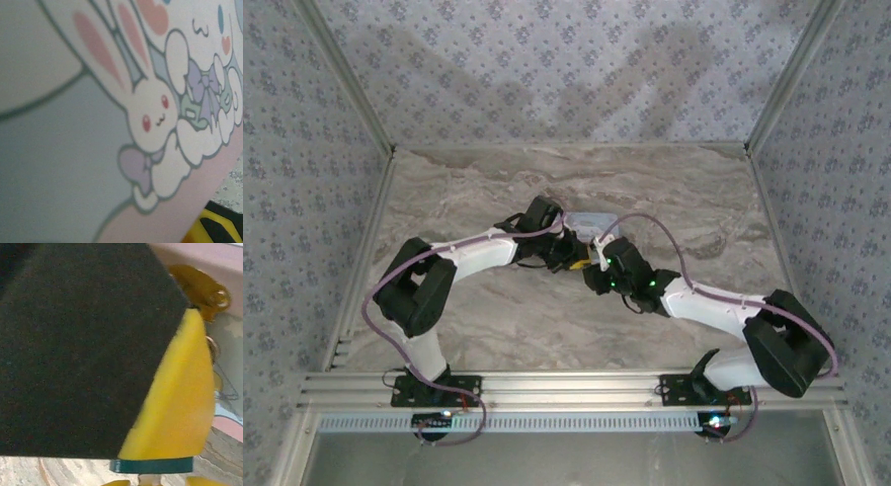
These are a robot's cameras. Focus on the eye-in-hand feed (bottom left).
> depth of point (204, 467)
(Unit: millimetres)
159 mm from the camera.
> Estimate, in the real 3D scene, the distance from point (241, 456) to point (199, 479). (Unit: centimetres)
Estimated: 8.4 cm.
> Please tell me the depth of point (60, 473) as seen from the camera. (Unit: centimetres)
Point (60, 473) sits about 18.6 cm away.
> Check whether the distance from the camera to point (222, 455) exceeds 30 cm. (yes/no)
No.
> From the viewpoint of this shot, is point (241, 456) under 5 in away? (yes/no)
No.
